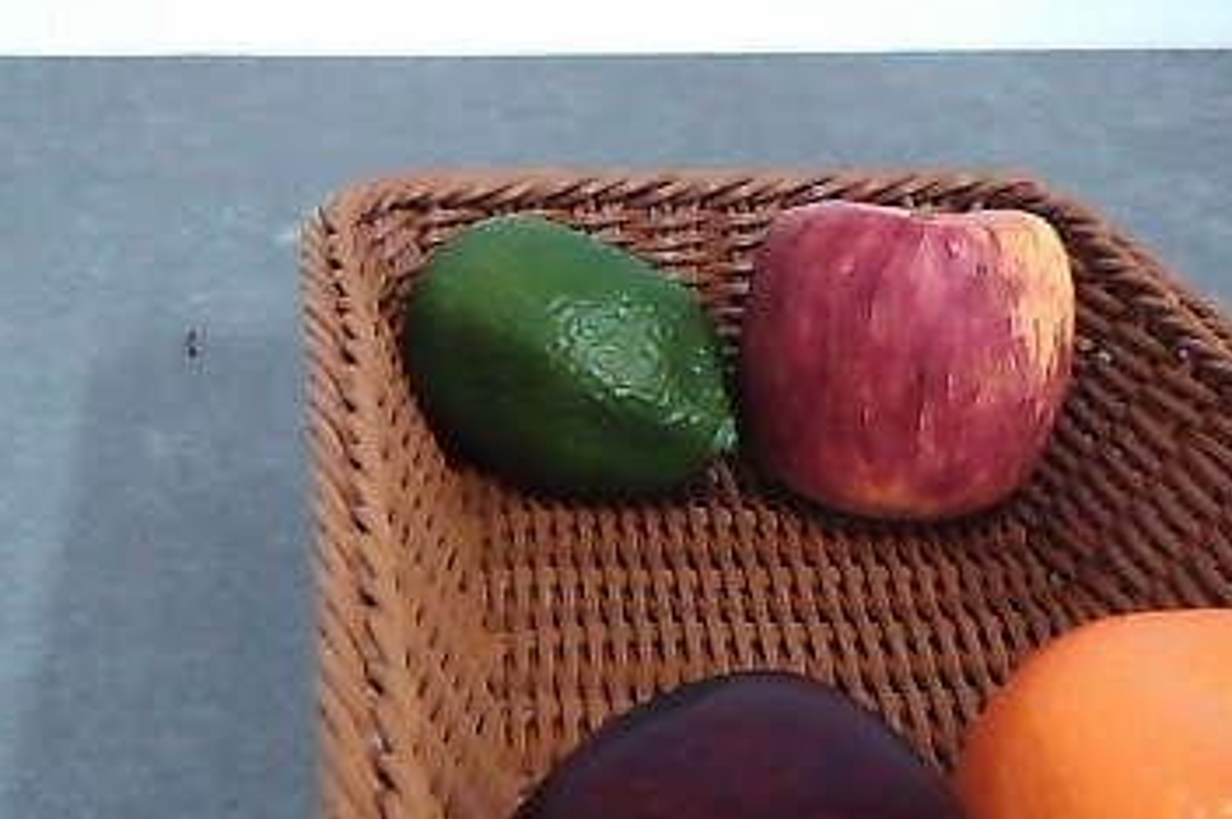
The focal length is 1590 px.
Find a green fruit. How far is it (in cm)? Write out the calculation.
Location: (561, 358)
Edges: (411, 302), (732, 434)
Size in the image = sqrt((732 - 411)^2 + (434 - 302)^2) = 347 px
True size ≈ 8.0 cm
Depth = focal length * true size / size in the image = 1590 * 8.0 / 347 = 36.7 cm
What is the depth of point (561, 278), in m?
0.356
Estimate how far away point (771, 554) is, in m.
0.359
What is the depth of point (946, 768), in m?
0.303
